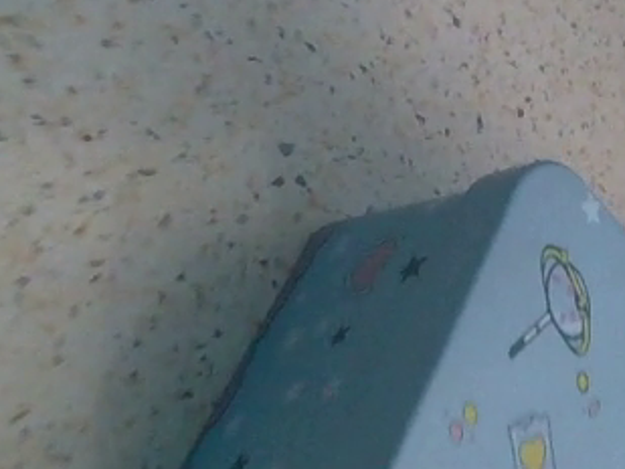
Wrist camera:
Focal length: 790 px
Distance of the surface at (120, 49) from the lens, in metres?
I'd say 0.187 metres.

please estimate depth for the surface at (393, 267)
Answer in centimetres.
The camera is 16.3 centimetres from the surface at (393, 267).

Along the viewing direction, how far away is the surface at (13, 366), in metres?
I'd estimate 0.166 metres.

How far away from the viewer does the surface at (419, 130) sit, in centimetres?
The depth is 23.3 centimetres.

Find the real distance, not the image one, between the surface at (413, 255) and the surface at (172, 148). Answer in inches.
~2.6 inches

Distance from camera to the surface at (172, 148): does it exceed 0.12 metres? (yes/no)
yes

